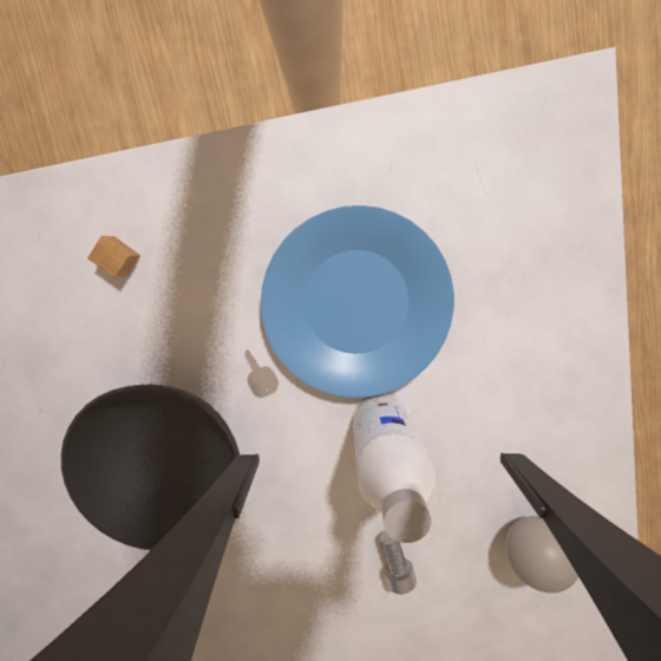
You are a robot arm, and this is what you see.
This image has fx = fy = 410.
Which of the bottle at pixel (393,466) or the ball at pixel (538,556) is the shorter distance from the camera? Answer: The bottle
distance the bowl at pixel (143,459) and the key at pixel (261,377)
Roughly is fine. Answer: 15 centimeters
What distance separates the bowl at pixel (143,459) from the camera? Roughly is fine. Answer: 42 centimeters
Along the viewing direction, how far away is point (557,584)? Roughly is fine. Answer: 37 centimeters
